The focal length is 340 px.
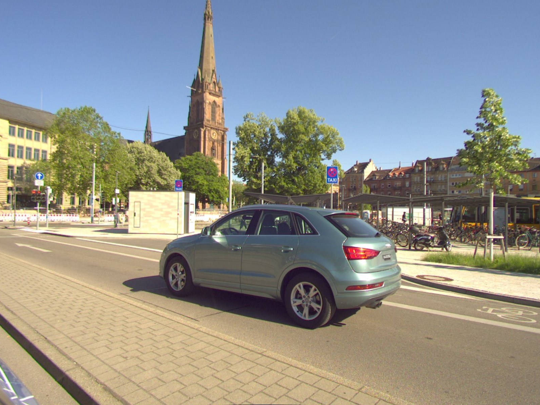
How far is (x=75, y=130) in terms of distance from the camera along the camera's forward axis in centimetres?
5980

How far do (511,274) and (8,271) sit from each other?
12110mm

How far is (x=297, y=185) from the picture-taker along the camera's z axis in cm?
5722

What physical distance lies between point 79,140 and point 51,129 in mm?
8306

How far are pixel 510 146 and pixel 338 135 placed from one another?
48719 millimetres

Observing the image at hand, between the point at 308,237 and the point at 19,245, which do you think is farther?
the point at 19,245

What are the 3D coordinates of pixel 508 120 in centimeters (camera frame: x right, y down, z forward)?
(808, -269, 1151)

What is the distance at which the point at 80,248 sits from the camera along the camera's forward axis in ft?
45.5

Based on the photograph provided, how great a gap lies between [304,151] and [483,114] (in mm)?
52207

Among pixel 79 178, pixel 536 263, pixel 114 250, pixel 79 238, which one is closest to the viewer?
pixel 536 263

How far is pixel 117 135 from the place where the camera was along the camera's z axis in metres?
66.1

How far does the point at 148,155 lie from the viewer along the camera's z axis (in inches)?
2864

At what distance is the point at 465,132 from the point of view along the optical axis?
11747mm

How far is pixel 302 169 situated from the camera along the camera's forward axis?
6395 cm

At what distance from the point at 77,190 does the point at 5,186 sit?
15.2 meters

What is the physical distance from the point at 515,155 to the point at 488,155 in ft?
4.08

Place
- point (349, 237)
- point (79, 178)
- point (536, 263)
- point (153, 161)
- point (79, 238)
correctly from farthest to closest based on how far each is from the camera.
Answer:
point (153, 161) → point (79, 178) → point (79, 238) → point (536, 263) → point (349, 237)

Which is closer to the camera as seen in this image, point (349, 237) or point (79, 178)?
point (349, 237)

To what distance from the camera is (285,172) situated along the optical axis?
59934 millimetres

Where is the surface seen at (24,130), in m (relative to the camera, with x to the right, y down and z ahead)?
(-52.16, -14.85, 70.81)

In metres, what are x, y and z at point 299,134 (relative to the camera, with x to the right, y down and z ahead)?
(5.55, -12.43, 62.87)

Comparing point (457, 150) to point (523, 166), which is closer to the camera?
point (523, 166)

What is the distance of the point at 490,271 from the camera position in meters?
9.50
